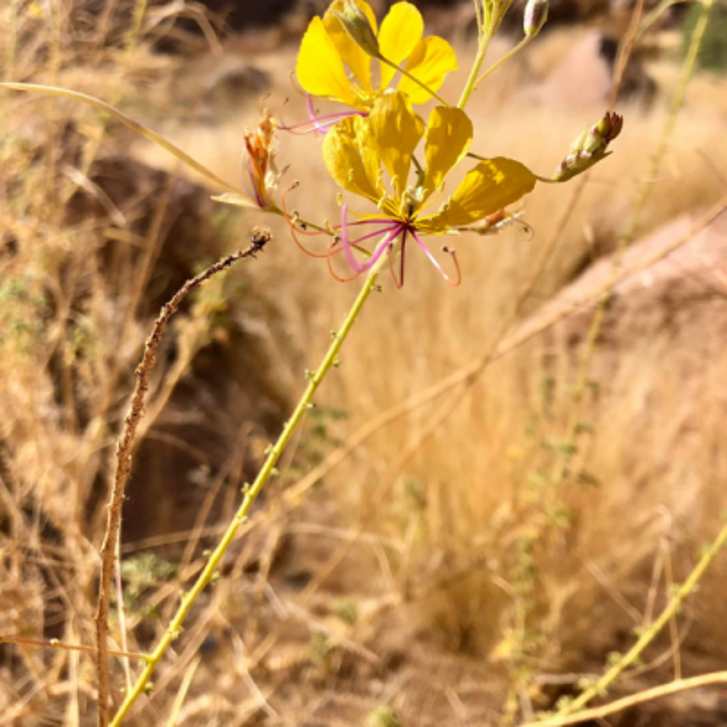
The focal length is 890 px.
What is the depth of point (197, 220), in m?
0.769
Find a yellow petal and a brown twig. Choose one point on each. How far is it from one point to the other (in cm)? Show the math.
Yellow petal: pixel (483, 195), depth ≈ 14.1 cm
Brown twig: pixel (126, 468), depth ≈ 13.7 cm
Difference across the image ≈ 6.9 cm
Depth difference = 14.1 - 13.7 = 0.4 cm
Total distance = sqrt(difference across the image^2 + depth difference^2) = sqrt(6.9^2 + 0.4^2) = 6.9 cm
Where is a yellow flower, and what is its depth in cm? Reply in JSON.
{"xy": [416, 197], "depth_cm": 14.4}
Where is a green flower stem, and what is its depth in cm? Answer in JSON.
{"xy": [225, 540], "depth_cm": 14.5}
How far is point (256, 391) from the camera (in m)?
0.674
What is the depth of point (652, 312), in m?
0.592
